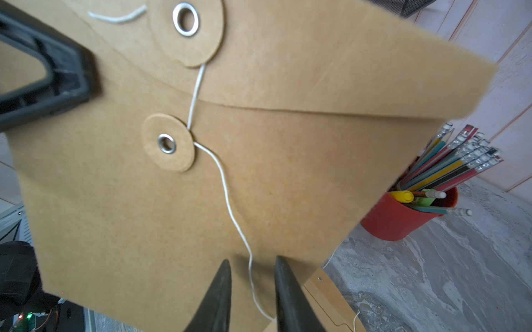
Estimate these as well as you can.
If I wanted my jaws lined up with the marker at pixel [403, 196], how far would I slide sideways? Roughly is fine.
Right: 195 millimeters
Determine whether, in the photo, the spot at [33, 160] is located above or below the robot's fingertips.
Above
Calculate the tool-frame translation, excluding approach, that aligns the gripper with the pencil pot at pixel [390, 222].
Right: 212 millimeters; down: 119 millimeters
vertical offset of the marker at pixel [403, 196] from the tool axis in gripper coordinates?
Down: 58 millimeters
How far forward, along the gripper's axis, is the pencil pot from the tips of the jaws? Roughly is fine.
162 millimeters
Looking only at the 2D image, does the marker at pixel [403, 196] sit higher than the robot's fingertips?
Yes
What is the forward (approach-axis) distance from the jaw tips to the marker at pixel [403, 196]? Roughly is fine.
141 millimeters
